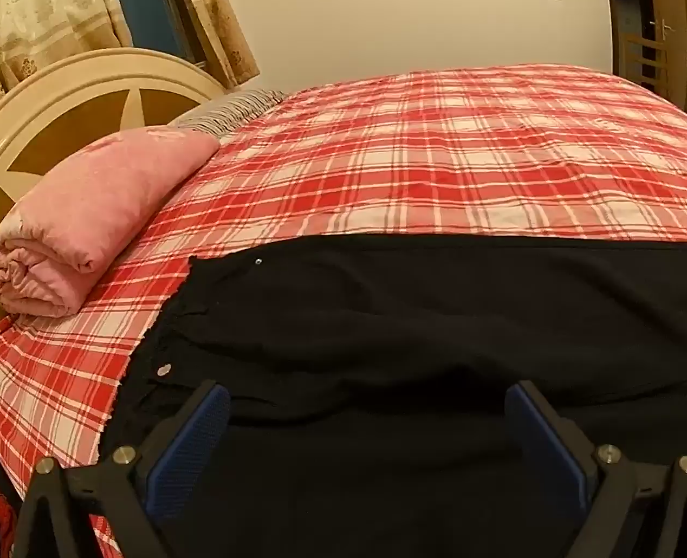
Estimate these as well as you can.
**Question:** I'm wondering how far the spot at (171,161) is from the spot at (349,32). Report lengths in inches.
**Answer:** 60.7 inches

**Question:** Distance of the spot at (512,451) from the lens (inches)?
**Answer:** 6.2 inches

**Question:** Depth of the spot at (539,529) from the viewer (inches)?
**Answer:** 4.8 inches

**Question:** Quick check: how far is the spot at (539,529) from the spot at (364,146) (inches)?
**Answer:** 23.4 inches

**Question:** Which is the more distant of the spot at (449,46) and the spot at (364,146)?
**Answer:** the spot at (449,46)

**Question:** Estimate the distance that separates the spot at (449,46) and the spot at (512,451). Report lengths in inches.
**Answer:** 84.4 inches

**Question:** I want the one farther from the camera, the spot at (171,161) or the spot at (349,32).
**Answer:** the spot at (349,32)

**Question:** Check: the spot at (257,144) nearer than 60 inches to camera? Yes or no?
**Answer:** yes

